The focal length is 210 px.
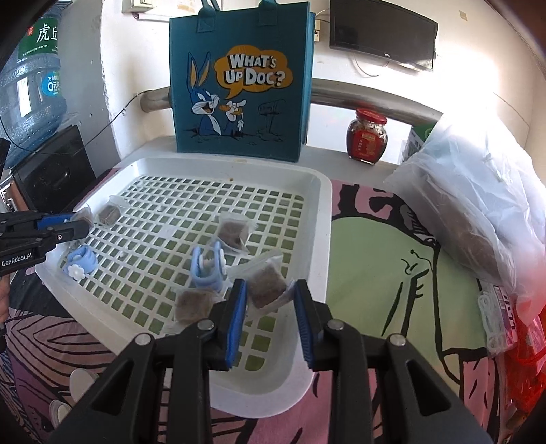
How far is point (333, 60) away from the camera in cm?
98.0

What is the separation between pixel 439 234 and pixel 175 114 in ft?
1.585

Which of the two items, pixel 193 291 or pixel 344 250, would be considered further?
pixel 344 250

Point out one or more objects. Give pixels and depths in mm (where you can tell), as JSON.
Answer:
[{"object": "flower clip", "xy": [80, 263]}, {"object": "red jar", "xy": [367, 137], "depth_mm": 332}, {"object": "water bottle", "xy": [27, 85]}, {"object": "bulky clear plastic bag", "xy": [478, 191]}, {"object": "blue clip", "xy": [208, 270], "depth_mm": 151}, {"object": "blue cartoon tote bag", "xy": [239, 82], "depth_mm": 295}]

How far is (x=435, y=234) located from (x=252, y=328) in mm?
247

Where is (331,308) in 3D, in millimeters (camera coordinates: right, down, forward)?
(50, 64, 159)

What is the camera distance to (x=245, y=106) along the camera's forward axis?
320mm

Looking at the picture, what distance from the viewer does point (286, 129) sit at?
327 mm

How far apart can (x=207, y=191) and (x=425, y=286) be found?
27.8 cm

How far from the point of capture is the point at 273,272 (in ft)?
0.392

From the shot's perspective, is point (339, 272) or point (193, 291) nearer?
point (193, 291)

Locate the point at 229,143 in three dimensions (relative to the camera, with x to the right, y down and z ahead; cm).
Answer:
(-7.8, -16.3, 36.7)

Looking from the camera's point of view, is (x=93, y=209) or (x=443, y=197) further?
(x=93, y=209)

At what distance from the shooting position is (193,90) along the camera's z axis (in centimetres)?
30.8

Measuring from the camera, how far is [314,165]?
1.146 feet

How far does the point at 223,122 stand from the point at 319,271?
1.083ft

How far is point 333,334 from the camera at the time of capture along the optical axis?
70 mm

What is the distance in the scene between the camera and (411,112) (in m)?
0.314
